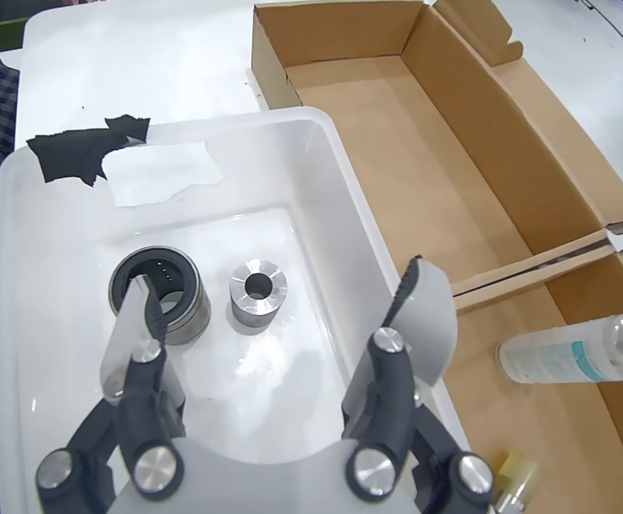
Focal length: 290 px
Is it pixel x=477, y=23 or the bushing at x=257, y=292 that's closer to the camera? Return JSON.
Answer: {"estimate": "bushing at x=257, y=292"}
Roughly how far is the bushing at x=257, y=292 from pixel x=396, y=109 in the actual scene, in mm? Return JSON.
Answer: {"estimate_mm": 289}
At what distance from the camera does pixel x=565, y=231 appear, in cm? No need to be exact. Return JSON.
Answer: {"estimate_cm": 28}
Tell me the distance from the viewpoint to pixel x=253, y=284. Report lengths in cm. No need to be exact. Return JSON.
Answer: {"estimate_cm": 20}
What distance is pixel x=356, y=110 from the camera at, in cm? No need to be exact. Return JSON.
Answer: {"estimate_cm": 34}
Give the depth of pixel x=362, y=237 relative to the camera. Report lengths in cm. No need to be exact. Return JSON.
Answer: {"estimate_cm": 17}
